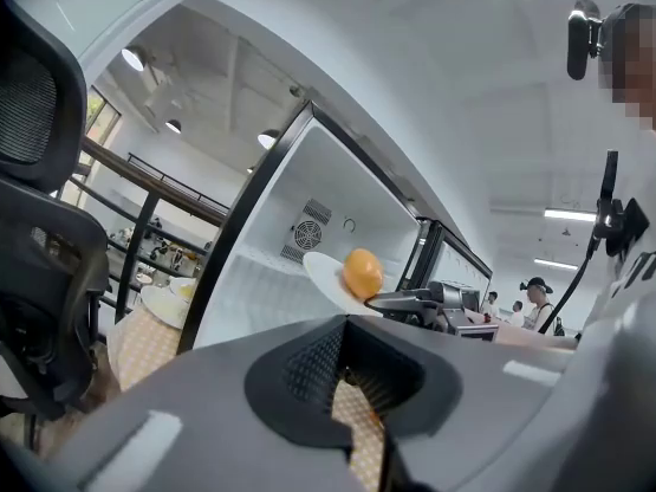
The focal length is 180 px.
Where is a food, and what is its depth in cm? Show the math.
Pixel: (363, 269)
Endpoints: (346, 257), (380, 290)
Apparent span = sqrt((380 - 346)^2 + (290 - 257)^2) = 47 px
True span ≈ 7.8 cm
Distance from the camera = focal length * true span / apparent span = 180 * 7.8 / 47 = 29.9 cm
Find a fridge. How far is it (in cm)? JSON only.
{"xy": [316, 193], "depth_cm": 48.4}
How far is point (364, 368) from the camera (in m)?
0.086
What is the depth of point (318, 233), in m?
0.518
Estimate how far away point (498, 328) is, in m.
0.173
